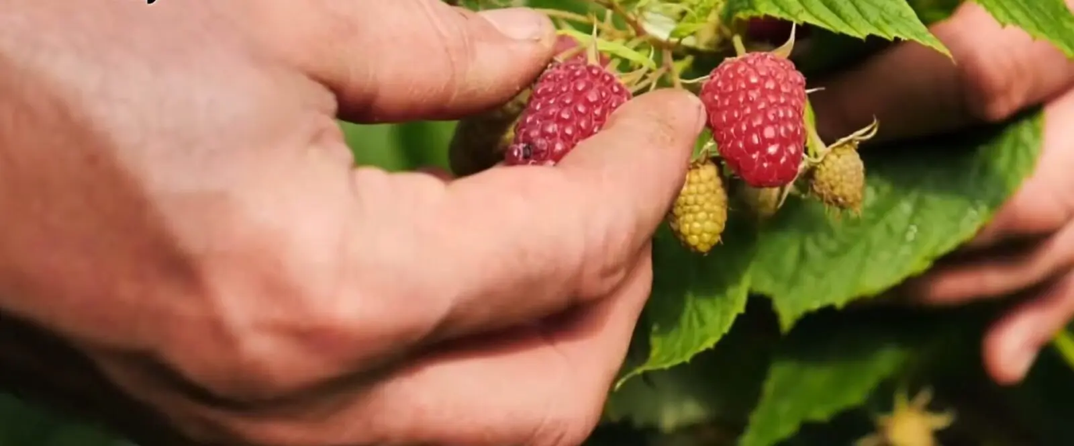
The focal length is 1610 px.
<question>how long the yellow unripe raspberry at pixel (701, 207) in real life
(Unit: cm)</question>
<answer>1.6 cm</answer>
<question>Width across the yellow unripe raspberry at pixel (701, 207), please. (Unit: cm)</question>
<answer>0.9 cm</answer>
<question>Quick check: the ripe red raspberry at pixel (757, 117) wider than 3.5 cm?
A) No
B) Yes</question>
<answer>A)</answer>
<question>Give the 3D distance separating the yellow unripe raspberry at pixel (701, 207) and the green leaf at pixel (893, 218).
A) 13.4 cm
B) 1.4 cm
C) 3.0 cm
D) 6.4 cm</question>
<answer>D)</answer>
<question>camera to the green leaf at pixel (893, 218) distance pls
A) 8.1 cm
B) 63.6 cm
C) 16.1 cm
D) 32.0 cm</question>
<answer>D)</answer>
